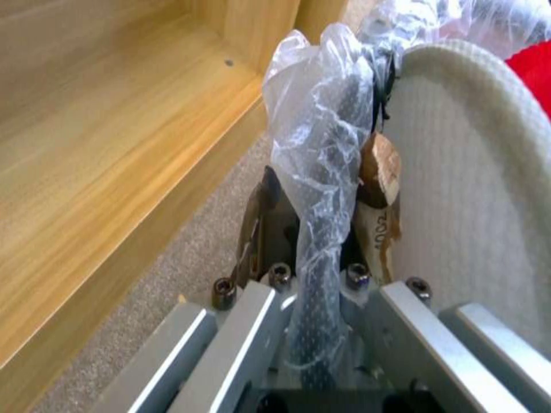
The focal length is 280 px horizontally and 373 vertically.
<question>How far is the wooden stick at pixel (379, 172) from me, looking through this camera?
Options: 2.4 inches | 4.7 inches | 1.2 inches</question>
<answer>4.7 inches</answer>
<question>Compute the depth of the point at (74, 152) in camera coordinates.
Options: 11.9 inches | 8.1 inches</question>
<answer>11.9 inches</answer>
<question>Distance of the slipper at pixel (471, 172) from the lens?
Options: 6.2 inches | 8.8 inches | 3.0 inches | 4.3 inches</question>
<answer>4.3 inches</answer>
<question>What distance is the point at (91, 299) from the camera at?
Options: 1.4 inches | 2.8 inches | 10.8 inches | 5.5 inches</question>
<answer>10.8 inches</answer>
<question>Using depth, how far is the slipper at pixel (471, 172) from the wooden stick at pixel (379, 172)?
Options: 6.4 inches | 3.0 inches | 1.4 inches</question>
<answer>1.4 inches</answer>
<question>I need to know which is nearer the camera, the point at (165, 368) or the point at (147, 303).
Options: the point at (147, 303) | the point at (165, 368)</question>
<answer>the point at (165, 368)</answer>
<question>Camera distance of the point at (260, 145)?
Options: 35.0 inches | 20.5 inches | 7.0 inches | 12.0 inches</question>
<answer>20.5 inches</answer>
